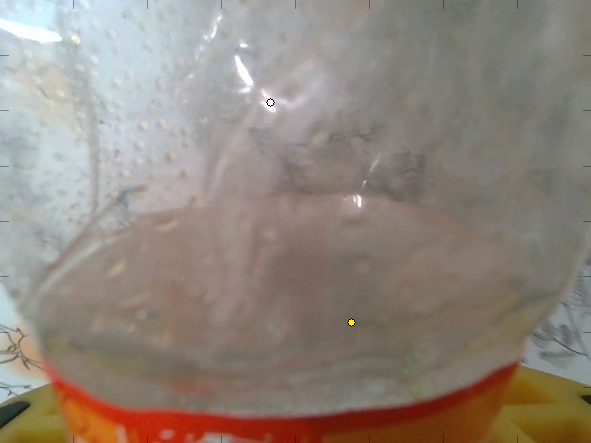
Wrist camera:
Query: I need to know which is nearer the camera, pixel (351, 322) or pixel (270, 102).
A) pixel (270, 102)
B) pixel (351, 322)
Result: A
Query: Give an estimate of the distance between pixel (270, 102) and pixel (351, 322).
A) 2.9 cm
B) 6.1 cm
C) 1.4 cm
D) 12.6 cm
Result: B
